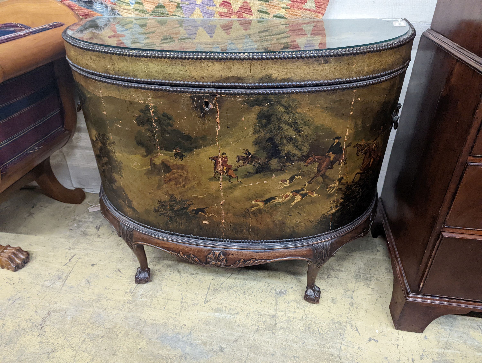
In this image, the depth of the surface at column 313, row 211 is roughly 4.3 ft.
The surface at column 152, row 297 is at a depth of 5.0 ft.
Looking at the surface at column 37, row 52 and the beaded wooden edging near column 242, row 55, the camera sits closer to the beaded wooden edging near column 242, row 55.
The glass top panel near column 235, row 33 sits 4.3 ft from the camera.
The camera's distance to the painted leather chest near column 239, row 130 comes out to 3.8 ft.
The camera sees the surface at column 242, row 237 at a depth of 4.4 ft.
